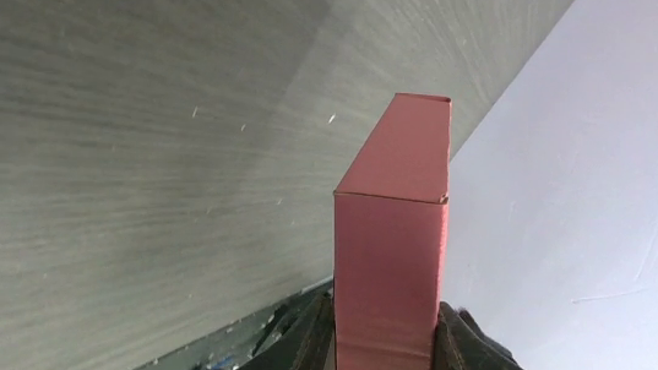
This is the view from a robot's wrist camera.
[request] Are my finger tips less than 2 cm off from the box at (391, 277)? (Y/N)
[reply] N
